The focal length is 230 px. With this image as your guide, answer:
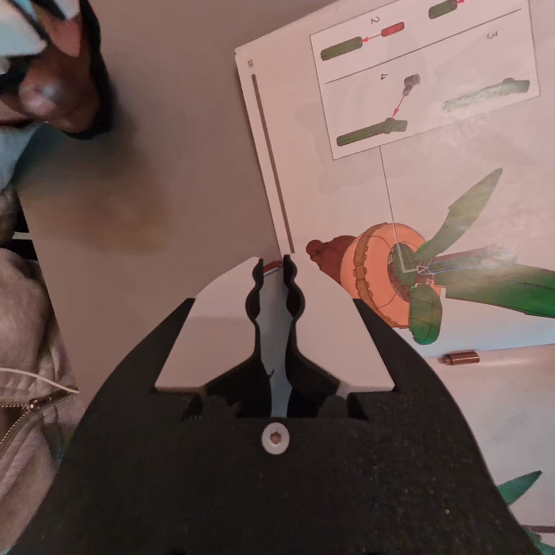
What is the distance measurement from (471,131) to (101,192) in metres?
0.230

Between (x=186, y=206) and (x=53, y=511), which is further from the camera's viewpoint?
(x=186, y=206)

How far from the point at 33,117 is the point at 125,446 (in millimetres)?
164

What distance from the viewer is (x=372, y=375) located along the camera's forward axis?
6.6 centimetres

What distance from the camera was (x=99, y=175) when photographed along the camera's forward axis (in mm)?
167

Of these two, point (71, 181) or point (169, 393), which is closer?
point (169, 393)

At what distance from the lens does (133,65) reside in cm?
15.1

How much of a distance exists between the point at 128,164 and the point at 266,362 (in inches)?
6.51

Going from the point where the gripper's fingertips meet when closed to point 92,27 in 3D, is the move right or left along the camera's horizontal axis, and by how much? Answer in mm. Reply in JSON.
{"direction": "left", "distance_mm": 82}

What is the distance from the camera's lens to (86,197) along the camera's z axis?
171mm

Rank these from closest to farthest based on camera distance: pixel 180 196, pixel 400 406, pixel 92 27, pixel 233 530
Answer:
pixel 233 530
pixel 400 406
pixel 92 27
pixel 180 196

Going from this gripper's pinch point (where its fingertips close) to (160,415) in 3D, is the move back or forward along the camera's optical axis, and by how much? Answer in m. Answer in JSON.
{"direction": "back", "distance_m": 0.087}

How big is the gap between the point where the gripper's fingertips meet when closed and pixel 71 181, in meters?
0.165

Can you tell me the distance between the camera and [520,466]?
13.1cm

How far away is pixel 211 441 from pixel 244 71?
177 mm

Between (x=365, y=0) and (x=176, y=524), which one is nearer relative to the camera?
(x=176, y=524)

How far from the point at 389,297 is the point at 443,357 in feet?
0.156

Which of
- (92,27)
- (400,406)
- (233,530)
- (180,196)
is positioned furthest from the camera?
(180,196)

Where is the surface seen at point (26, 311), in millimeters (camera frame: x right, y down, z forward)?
(-215, 29, 200)

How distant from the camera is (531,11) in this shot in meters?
0.106

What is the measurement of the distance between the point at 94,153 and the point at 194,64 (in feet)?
0.305

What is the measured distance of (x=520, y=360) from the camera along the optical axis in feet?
0.409

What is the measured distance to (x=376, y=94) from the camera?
12.3 cm

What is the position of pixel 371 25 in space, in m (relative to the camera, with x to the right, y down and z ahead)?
(0.048, -0.130, 0.120)

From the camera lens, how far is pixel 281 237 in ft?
0.472

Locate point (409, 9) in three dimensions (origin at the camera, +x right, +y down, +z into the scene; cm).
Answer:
(6.6, -13.3, 11.6)

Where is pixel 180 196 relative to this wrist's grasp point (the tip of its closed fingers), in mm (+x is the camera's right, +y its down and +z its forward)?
(-63, -44, 12)
